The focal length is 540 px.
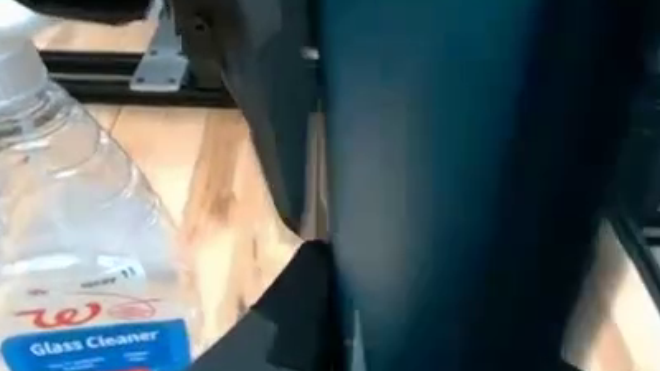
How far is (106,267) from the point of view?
0.788 feet

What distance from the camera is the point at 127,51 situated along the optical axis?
59.1 centimetres

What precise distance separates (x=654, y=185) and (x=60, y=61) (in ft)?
2.186

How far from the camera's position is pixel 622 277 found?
419mm

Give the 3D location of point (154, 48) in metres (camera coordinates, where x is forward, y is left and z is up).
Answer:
(0.585, 0.197, 0.153)

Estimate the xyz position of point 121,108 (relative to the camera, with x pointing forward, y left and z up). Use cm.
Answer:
(53.9, 21.5, 8.0)

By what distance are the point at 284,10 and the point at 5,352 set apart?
0.249 meters

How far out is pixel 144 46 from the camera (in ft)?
1.973

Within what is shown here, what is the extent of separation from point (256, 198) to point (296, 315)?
38.9 cm

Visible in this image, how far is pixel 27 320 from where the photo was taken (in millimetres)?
249

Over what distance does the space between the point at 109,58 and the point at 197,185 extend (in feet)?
0.709

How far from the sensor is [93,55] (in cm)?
57.4

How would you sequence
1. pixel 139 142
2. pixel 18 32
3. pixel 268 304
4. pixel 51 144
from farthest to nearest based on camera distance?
1. pixel 139 142
2. pixel 51 144
3. pixel 18 32
4. pixel 268 304

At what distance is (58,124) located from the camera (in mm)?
198

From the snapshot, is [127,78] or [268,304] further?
[127,78]

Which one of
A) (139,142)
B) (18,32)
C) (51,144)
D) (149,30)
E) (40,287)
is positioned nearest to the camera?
(18,32)

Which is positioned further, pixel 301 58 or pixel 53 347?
pixel 53 347

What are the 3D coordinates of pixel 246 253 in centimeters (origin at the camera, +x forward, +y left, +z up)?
(41.4, 6.5, -5.2)

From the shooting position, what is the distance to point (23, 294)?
23.7 centimetres

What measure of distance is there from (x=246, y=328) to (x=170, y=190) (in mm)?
409

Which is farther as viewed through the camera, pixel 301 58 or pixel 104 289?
pixel 104 289

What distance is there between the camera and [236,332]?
67 mm

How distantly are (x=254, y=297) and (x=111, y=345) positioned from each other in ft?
0.429
